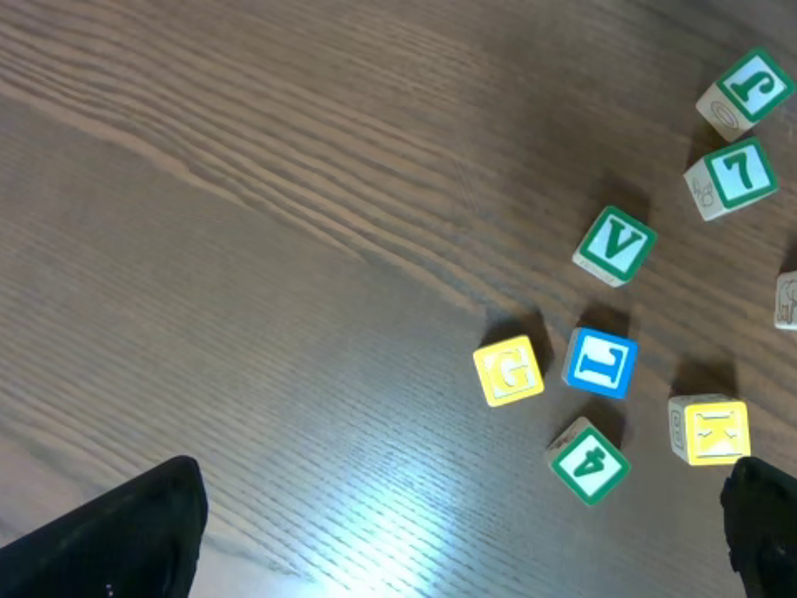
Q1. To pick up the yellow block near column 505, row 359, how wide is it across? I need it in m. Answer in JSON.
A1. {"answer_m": 0.030}

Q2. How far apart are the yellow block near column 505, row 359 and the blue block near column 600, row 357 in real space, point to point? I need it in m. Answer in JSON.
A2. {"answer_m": 0.048}

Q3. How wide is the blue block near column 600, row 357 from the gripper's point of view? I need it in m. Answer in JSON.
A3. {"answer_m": 0.032}

